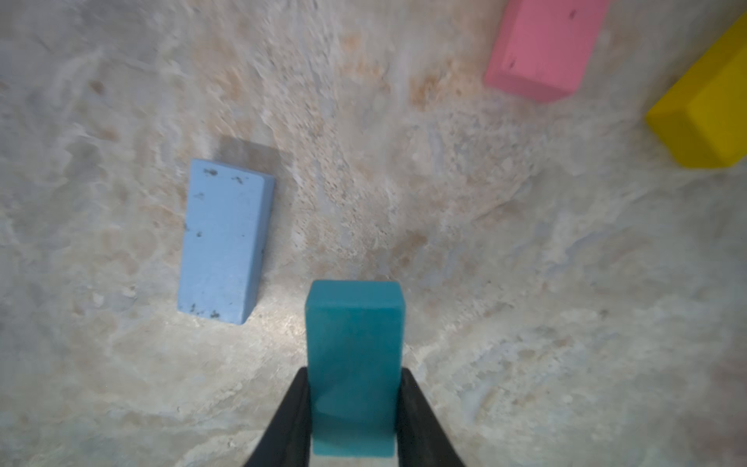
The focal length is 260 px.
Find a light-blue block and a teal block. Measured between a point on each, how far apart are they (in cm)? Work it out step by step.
Light-blue block: pixel (224, 242), depth ≈ 10.0 cm
Teal block: pixel (355, 323), depth ≈ 7.6 cm
Offset across the image ≈ 5.4 cm
Depth offset = 10.0 - 7.6 = 2.4 cm
Straight-line distance = √(offset across the image² + depth offset²) = √(5.4² + 2.4²) = 5.9 cm
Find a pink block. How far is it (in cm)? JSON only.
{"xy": [542, 49], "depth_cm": 8.8}
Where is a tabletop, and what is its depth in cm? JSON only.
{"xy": [525, 283], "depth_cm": 12.0}
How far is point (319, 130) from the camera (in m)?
0.106
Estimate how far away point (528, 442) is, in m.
0.138
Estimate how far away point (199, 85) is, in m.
0.102
